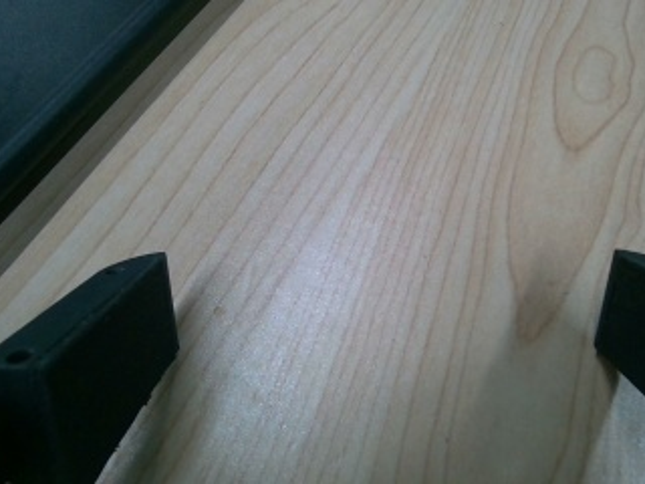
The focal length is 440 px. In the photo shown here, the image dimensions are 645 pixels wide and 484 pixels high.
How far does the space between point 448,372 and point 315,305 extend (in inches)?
1.46

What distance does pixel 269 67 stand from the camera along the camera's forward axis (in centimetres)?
15.4

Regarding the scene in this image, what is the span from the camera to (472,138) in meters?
0.137

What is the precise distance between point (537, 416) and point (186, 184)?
113 millimetres

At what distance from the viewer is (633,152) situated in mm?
132

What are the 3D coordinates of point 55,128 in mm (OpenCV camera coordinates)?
(-87, -37, 145)

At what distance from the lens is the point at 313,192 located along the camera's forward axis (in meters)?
0.130

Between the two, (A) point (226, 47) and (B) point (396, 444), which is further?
(A) point (226, 47)

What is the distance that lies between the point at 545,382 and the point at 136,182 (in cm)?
12.6

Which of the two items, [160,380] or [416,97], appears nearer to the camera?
[160,380]

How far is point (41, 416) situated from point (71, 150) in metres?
0.109

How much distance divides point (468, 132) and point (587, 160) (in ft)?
0.122

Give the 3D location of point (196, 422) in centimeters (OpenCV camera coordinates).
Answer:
(-2.7, 3.8, 9.4)

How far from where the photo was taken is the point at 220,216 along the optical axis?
0.420 ft

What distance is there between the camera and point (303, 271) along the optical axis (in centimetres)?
11.9

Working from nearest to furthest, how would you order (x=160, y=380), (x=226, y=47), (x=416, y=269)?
1. (x=160, y=380)
2. (x=416, y=269)
3. (x=226, y=47)

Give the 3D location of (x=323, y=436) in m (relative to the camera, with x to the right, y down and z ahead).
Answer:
(0.000, 0.045, 0.101)

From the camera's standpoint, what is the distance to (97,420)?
0.215ft

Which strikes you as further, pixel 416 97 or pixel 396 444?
pixel 416 97

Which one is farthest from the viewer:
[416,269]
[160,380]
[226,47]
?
[226,47]

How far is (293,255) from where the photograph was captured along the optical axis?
0.122 m

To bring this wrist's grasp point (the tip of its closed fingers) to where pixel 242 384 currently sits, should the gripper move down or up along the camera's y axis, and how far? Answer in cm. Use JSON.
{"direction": "down", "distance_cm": 2.7}

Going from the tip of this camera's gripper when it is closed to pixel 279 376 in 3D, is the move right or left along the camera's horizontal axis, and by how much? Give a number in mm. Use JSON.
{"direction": "left", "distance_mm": 24}

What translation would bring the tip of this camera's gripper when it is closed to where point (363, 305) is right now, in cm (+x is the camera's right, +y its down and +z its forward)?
(-0.3, 0.9, 0.1)

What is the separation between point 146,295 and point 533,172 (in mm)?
113

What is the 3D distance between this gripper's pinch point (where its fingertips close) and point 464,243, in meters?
0.028

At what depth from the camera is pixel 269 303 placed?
11.6cm
